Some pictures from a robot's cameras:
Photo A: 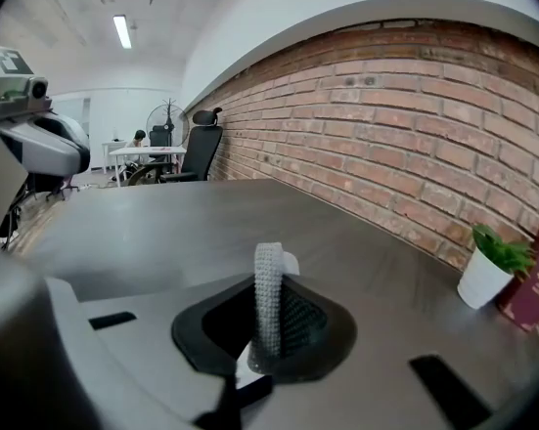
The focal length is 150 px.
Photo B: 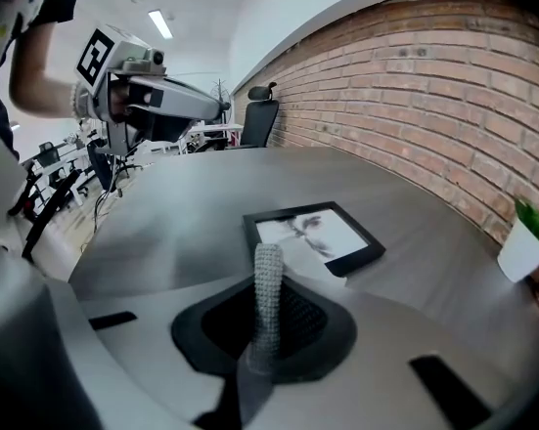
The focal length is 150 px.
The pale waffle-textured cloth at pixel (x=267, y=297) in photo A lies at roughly 90 mm from the camera.
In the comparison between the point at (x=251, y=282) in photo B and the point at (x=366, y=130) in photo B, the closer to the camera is the point at (x=251, y=282) in photo B.
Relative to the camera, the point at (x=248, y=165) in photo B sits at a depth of 399 mm.
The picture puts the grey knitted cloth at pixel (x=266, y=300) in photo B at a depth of 88 mm.
